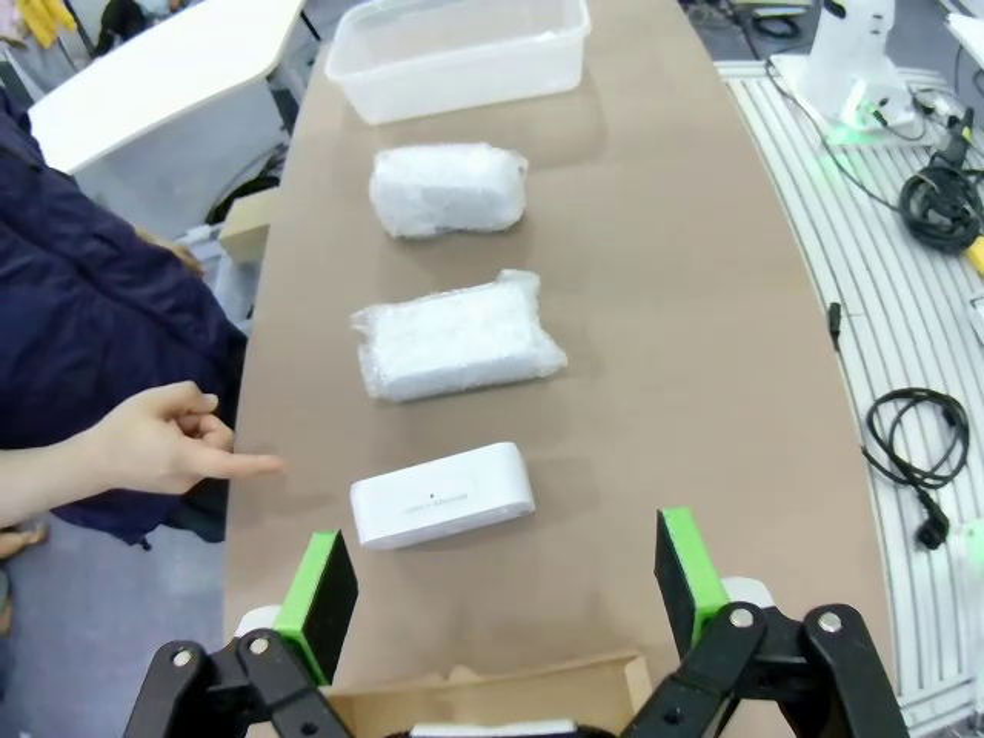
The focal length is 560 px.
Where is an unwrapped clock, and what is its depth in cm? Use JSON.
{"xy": [443, 497], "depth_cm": 39.6}
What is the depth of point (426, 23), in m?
0.707
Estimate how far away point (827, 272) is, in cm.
63.6
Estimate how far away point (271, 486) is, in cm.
50.2
